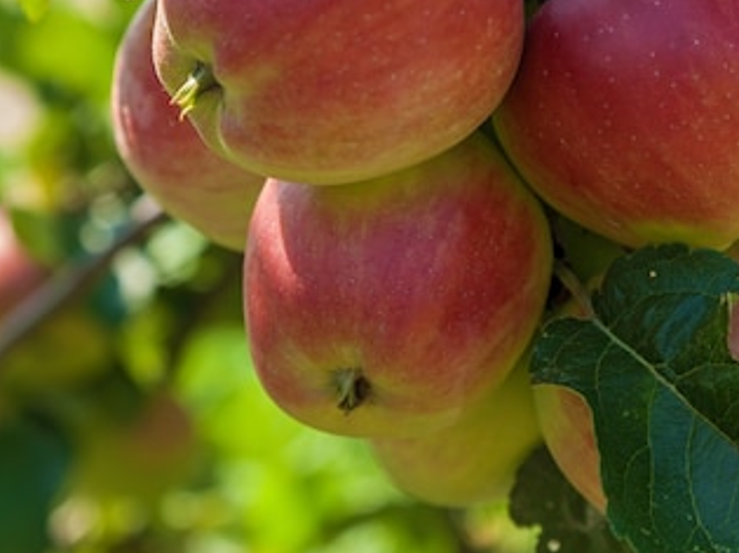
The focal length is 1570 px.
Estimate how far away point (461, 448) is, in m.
0.507
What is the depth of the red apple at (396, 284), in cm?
43.3
